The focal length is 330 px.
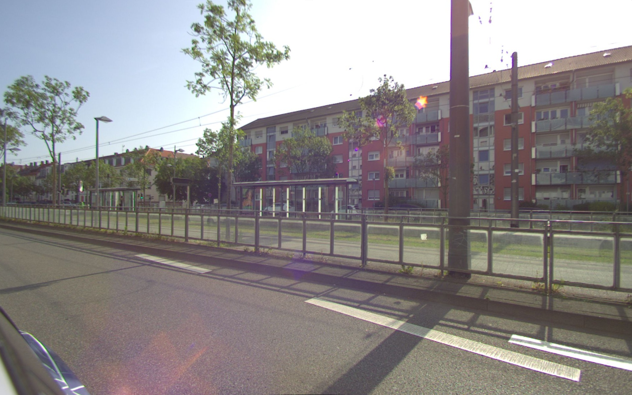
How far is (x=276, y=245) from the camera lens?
29.7 ft

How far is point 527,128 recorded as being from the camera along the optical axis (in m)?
34.2

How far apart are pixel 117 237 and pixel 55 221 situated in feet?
21.9

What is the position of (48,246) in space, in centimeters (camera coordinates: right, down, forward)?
(-860, 160, 1076)

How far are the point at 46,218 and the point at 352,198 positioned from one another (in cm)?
3528

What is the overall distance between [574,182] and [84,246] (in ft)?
128

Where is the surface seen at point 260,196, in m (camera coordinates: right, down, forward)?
(-3.82, -0.03, 24.73)

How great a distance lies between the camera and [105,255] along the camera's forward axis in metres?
8.88

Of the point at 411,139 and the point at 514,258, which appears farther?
the point at 411,139

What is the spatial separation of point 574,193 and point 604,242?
2585cm

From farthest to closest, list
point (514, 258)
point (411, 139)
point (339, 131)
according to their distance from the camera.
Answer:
point (339, 131)
point (411, 139)
point (514, 258)

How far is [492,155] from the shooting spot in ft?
125

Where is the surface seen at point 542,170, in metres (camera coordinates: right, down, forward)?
(24.21, -2.61, 34.29)

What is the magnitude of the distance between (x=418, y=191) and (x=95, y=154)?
36.1 metres

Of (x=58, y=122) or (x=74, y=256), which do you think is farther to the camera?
(x=58, y=122)

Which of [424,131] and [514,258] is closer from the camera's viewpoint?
[514,258]

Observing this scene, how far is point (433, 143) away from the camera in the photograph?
39.7 meters

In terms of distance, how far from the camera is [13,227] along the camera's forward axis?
55.5ft

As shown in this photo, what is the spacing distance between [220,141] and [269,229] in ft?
32.4

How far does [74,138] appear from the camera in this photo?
61.4ft

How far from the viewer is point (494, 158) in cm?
3599

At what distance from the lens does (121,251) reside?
9.55 m

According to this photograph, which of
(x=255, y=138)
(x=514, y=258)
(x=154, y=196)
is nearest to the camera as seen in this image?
(x=514, y=258)
